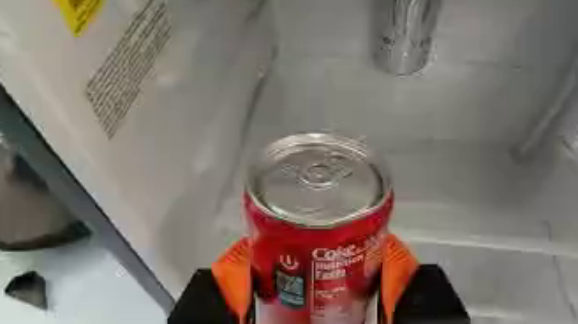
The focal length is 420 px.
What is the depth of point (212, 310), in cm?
14.0
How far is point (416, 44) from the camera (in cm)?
46.8
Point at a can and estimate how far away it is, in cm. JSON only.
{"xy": [318, 189], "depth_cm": 15.0}
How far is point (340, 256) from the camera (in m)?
0.147
